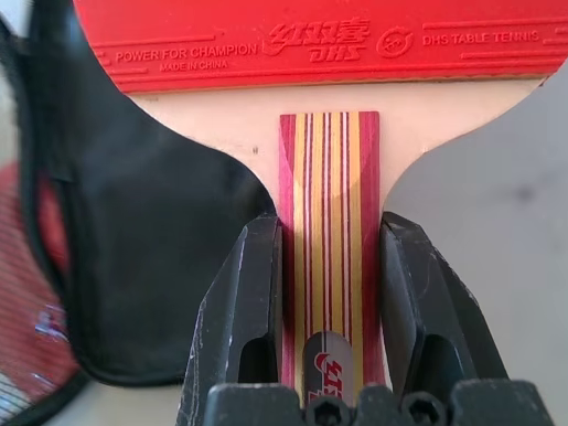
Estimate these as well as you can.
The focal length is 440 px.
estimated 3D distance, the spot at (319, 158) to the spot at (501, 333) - 11 cm
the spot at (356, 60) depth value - 10 cm
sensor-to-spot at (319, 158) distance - 10 cm
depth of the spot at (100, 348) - 21 cm
